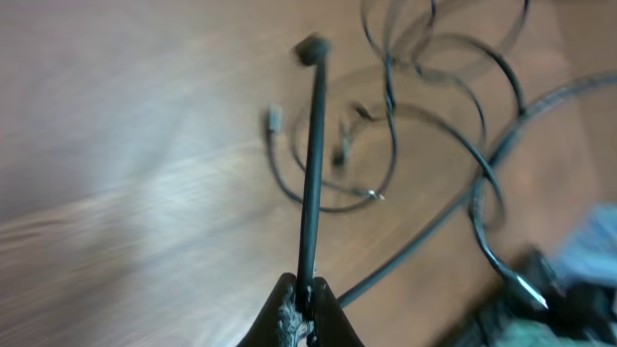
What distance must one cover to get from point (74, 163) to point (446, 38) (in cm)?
58.4

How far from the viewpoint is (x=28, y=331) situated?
0.253 metres

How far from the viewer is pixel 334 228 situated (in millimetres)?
415

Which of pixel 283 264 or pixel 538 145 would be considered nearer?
pixel 283 264

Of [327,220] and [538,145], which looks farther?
[538,145]

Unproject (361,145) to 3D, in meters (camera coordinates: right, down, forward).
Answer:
(0.072, -0.038, 0.451)

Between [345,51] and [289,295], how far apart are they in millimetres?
426

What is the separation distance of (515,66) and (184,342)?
790mm

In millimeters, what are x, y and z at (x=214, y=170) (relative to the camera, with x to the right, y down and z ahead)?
(-98, -3, 342)

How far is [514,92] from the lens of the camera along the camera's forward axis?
0.689 meters

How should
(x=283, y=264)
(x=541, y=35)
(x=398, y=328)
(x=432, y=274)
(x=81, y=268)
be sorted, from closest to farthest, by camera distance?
(x=81, y=268), (x=283, y=264), (x=398, y=328), (x=432, y=274), (x=541, y=35)

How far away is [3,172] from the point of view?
25.5cm

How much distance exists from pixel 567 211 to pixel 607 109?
11.83 inches

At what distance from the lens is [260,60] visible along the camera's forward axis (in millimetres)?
382

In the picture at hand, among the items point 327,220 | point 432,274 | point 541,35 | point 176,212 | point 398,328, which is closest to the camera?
point 176,212

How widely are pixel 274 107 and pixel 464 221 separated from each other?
383 mm

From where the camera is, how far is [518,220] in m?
0.649

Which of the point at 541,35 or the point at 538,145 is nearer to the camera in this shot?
the point at 538,145

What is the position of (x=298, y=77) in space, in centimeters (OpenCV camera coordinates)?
(-1.3, -11.9, 40.8)

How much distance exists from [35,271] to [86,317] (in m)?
0.054

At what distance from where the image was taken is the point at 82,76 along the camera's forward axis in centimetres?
28.8

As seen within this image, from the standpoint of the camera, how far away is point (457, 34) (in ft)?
1.963

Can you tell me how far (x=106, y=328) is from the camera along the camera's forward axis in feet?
0.918
